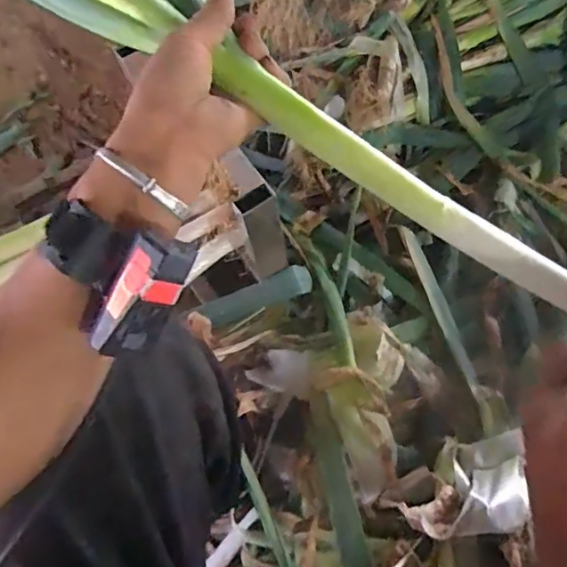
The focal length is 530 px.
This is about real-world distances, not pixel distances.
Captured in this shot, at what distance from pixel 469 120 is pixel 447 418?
1.814 ft

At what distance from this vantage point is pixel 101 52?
1361 mm

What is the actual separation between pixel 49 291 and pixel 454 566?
1.567 feet

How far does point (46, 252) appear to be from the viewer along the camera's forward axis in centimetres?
30.8

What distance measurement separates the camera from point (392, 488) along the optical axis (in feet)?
2.062

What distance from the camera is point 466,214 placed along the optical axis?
0.342m

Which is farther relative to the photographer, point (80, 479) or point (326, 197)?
point (326, 197)

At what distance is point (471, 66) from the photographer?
928 millimetres

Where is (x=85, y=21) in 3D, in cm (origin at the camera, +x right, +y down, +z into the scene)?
(-13.6, -18.6, 37.8)

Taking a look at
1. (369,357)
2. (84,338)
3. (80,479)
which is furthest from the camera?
(369,357)

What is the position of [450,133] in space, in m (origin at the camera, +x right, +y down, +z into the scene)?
(0.306, -0.273, 0.905)

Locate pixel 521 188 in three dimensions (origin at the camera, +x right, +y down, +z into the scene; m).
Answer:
(0.405, -0.163, 0.840)

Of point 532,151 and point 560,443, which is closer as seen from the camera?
point 560,443

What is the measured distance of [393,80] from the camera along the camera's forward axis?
83.3 cm

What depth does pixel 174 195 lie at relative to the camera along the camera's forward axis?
0.327 metres

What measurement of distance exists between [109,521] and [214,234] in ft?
1.283

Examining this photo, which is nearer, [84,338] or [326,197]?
[84,338]

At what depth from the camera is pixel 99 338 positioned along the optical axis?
1.004 ft

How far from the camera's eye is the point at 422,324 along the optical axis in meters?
0.720

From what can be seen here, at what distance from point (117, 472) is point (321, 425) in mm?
319

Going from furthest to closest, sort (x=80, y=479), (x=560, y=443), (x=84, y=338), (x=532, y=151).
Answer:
(x=532, y=151) → (x=80, y=479) → (x=84, y=338) → (x=560, y=443)

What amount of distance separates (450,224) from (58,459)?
0.287 m

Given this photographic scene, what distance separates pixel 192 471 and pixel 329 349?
0.975 ft
